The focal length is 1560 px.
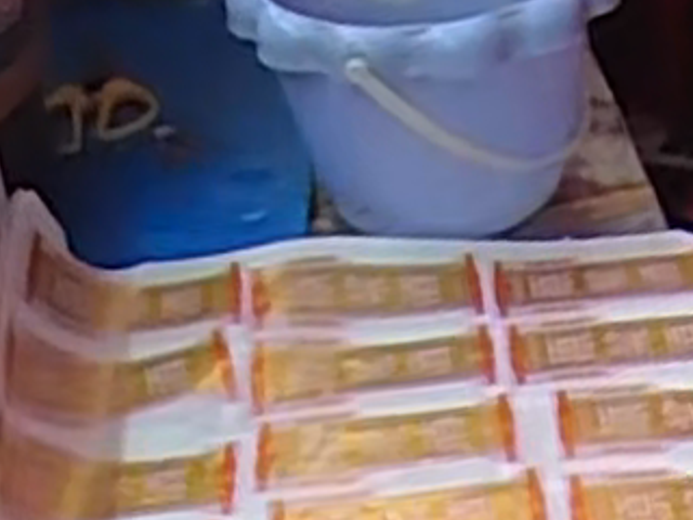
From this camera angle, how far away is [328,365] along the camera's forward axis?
2.036 ft

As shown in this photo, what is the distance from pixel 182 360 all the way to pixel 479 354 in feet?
0.388

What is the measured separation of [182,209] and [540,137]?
18.5 centimetres

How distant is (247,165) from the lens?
2.496 ft

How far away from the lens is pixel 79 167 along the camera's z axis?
0.777 metres

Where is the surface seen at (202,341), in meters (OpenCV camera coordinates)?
(-0.058, 0.033, 0.635)

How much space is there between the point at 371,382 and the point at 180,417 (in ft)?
0.243

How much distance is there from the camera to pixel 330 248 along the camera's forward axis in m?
0.677

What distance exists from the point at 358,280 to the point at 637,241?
125 millimetres

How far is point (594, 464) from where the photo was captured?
545 millimetres

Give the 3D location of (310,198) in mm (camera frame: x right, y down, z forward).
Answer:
(-17, -29, 746)

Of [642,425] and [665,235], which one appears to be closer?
[642,425]

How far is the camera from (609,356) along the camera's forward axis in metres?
0.605

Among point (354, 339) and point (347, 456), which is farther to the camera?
point (354, 339)

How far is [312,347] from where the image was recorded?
629 millimetres

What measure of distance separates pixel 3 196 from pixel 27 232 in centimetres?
2.7

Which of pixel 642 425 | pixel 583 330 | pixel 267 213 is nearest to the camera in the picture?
pixel 642 425

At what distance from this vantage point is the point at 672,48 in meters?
1.452

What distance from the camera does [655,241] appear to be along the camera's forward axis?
676mm

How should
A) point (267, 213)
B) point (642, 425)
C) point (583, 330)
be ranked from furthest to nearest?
point (267, 213) > point (583, 330) > point (642, 425)

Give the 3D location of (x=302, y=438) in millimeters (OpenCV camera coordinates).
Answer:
(-16, 66, 583)

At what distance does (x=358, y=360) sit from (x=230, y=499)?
91 mm
